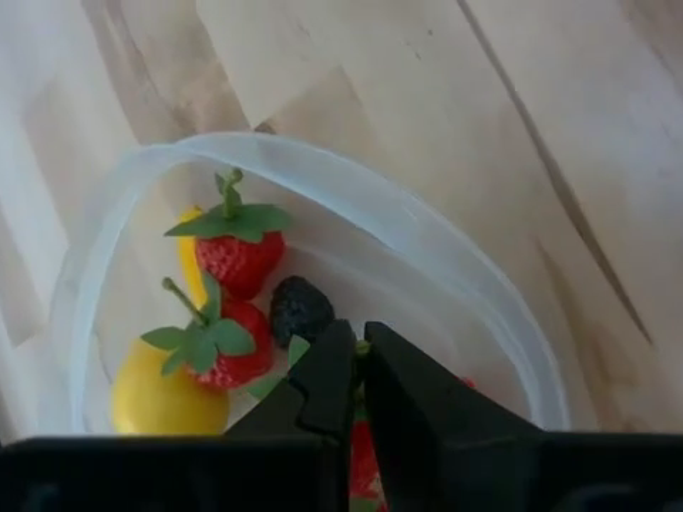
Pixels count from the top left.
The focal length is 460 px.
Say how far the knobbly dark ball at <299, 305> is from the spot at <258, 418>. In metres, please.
about 0.093 metres
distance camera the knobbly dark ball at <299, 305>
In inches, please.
about 6.1 inches
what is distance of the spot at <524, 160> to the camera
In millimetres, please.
about 141 millimetres
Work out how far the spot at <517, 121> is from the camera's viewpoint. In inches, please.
about 5.6 inches
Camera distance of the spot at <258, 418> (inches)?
about 2.4 inches
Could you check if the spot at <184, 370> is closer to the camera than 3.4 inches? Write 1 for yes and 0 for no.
0
